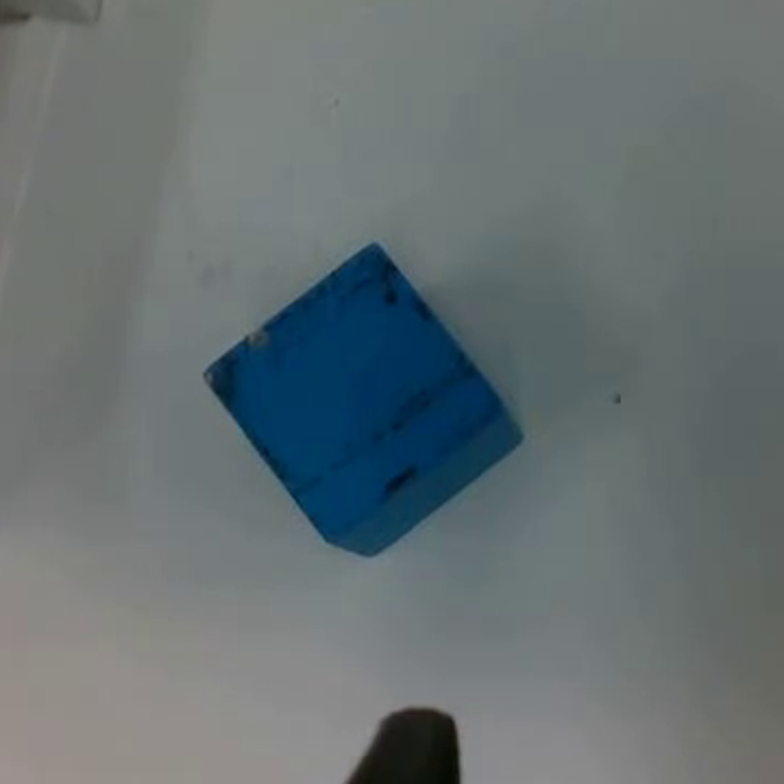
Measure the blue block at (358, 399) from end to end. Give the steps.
True size ≈ 5.9 cm
Edges: (288, 307), (439, 504)
Apparent size = √((439 − 288)² + (504 − 307)²) = 248 px
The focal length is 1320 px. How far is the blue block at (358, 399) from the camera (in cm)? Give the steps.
Distance from the camera = focal length × true size / apparent size = 1320 × 5.9 / 248 = 31.4 cm
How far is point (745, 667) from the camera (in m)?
0.319
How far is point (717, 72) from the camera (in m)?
0.346
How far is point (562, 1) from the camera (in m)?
0.353
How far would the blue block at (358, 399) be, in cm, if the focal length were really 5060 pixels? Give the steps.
Distance from the camera = focal length × true size / apparent size = 5060 × 5.9 / 248 = 120.4 cm
